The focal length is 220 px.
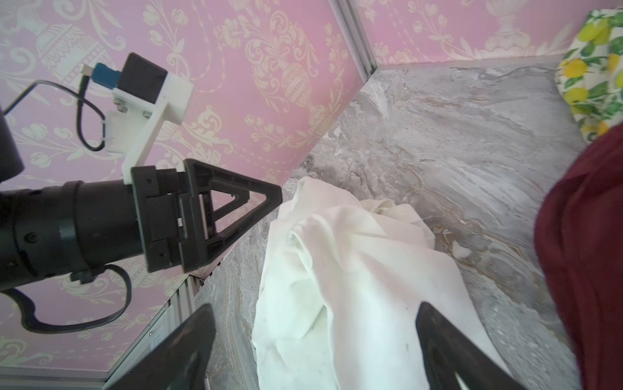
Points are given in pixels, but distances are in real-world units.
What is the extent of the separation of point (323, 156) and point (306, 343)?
1.164ft

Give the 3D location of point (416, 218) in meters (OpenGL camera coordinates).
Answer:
(0.134, -0.035, -0.284)

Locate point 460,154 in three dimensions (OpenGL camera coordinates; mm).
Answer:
(224, 51, -332)

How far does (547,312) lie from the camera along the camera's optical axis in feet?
0.668

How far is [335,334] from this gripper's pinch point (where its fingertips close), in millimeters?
120

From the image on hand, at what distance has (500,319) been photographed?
0.218 meters

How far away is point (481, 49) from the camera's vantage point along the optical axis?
41.8cm

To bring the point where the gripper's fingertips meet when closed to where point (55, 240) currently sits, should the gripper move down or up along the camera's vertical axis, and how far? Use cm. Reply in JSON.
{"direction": "up", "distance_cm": 2.2}

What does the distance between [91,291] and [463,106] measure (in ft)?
2.623

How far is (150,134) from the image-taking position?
16.6cm

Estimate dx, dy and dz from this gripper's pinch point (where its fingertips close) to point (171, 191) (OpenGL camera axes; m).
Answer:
(-0.097, 0.049, -0.057)

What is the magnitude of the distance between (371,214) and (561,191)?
0.541 ft

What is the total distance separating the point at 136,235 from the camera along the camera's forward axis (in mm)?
156

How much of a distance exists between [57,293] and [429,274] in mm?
658

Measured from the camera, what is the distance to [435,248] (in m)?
0.283

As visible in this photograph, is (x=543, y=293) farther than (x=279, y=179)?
No

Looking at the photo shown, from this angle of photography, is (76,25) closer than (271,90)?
Yes

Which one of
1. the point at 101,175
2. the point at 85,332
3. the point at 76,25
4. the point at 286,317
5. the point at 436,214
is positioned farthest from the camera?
the point at 85,332

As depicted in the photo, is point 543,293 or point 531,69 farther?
point 531,69

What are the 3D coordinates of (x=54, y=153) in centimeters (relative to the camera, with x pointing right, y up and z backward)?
(-43.0, 5.6, -36.4)

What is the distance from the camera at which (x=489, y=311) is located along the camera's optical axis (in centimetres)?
22.5

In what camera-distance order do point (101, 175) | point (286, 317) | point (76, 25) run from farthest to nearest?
point (101, 175), point (76, 25), point (286, 317)

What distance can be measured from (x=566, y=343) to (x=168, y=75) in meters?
0.397

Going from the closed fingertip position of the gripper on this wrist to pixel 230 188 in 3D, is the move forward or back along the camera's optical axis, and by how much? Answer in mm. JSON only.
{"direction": "forward", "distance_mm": 77}

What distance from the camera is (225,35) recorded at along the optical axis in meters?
0.436

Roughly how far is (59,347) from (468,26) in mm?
1013

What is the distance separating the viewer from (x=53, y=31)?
321mm
